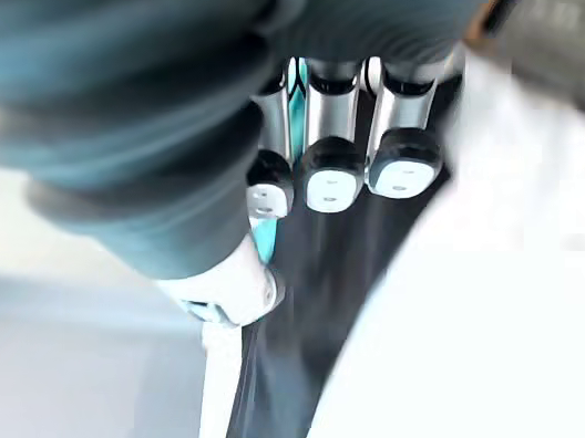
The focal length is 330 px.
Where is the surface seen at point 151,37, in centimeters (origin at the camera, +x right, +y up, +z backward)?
(-1.9, 2.5, -4.9)

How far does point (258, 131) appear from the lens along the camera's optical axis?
0.08 m

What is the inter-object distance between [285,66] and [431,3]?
0.05 meters

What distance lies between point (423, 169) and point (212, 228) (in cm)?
7.7

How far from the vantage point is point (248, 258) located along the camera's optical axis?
0.15 m

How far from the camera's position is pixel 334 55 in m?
0.07

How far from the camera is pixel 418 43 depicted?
0.246ft

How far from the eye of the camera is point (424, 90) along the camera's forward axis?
0.11m

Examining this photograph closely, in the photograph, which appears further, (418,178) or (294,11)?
(418,178)

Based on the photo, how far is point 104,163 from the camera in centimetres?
6.2

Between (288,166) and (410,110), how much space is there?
0.05 m

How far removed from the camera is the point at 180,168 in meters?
0.07

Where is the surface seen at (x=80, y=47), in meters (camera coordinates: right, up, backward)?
(-0.028, 0.022, -0.046)

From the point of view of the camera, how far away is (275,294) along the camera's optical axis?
0.22 meters

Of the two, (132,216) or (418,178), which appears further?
(418,178)

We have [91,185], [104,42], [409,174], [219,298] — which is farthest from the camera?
[219,298]

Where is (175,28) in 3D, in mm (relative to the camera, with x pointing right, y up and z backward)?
(-16, 26, -49)

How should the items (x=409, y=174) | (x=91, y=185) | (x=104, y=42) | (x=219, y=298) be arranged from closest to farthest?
(x=104, y=42)
(x=91, y=185)
(x=409, y=174)
(x=219, y=298)

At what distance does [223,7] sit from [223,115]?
0.02 metres

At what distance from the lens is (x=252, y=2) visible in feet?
0.18

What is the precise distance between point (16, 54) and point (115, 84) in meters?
0.01

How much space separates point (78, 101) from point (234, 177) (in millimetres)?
33
